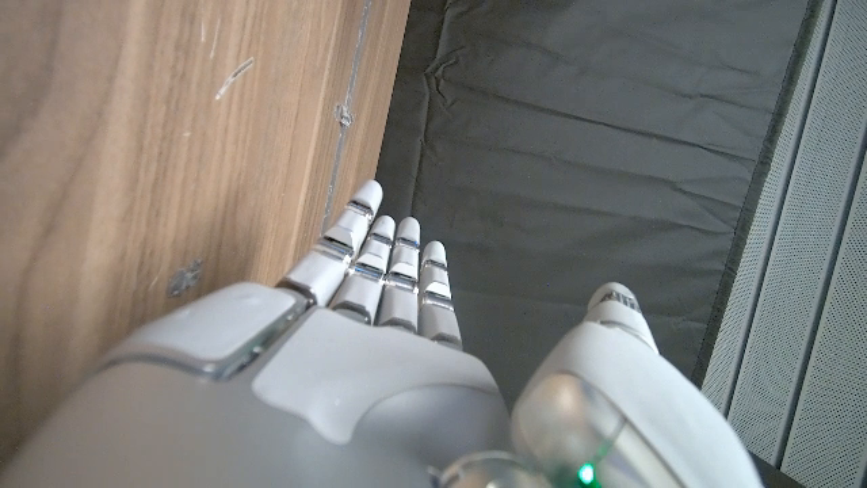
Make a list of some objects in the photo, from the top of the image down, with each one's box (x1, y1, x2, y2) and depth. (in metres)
- dark gray fabric sheet: [377, 0, 807, 404]; 0.650 m
- white perforated panel: [702, 1, 832, 415]; 1.224 m

